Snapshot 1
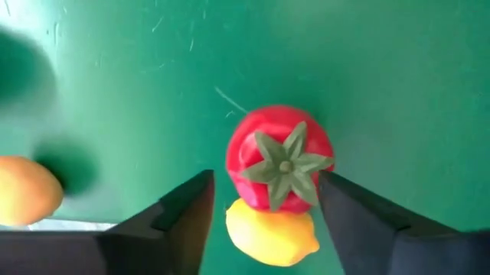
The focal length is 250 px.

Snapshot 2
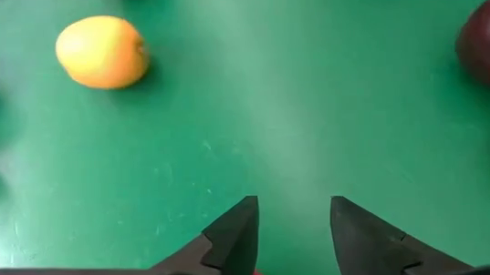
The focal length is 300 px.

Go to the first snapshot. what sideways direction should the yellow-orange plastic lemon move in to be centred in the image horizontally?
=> Right
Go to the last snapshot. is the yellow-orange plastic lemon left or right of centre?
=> Left
